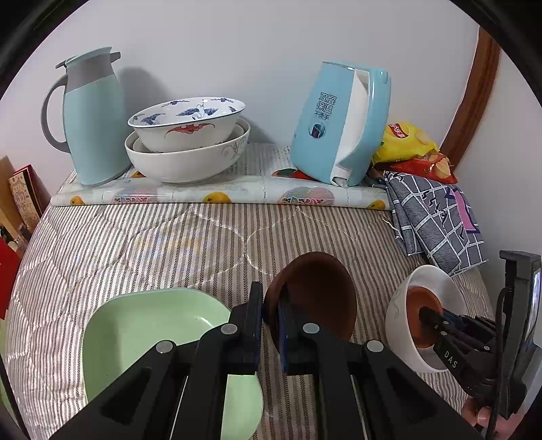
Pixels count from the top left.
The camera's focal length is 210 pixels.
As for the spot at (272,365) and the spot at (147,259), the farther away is the spot at (147,259).
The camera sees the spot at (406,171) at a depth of 35.1 cm.
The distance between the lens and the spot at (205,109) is 32.2 cm.
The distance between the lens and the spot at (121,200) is 24.9 cm.
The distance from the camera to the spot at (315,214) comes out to 29.6 cm.
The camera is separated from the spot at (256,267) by 23.1 cm.
